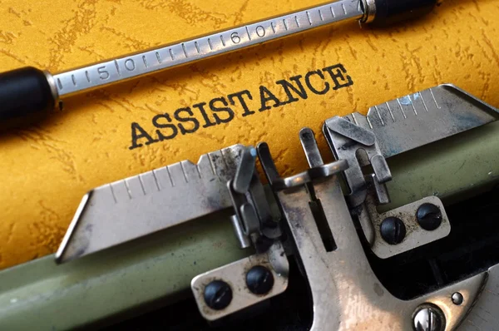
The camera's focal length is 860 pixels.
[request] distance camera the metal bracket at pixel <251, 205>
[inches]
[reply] Close to 5 in.
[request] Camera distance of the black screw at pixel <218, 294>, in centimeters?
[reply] 13 cm from the camera.
